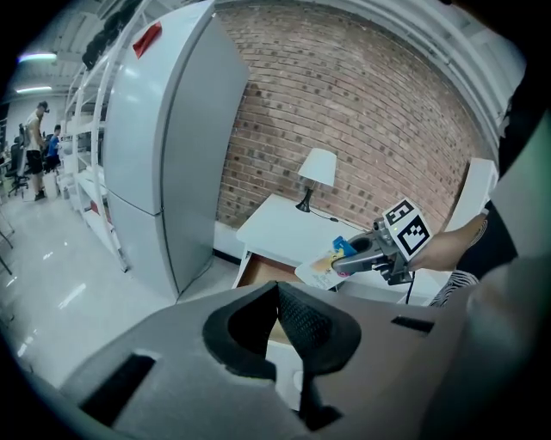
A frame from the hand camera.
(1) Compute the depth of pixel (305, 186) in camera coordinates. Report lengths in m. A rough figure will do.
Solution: 0.87 m
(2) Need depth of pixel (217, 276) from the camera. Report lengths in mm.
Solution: 992 mm
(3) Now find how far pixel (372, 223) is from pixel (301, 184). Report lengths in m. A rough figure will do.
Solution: 0.66 m
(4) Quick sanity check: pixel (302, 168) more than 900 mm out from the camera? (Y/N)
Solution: N
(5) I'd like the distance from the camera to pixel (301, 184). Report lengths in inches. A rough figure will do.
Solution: 34 in
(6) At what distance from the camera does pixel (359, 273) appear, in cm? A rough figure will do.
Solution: 40 cm
